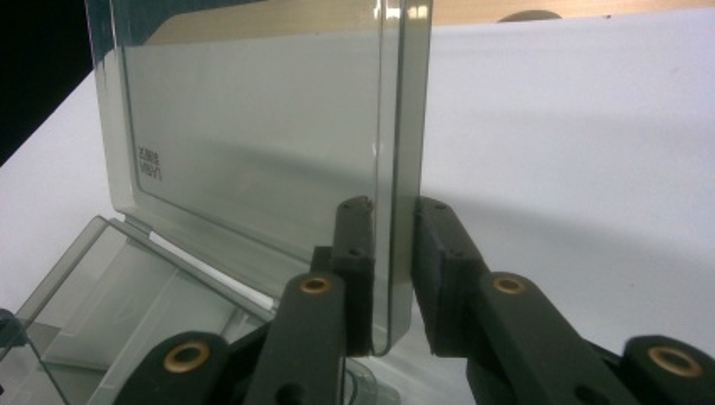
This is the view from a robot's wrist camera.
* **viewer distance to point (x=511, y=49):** 203 mm
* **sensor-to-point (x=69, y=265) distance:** 201 mm
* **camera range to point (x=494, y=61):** 203 mm
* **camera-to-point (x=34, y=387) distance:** 162 mm
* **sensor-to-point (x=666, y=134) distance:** 144 mm
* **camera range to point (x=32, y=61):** 738 mm
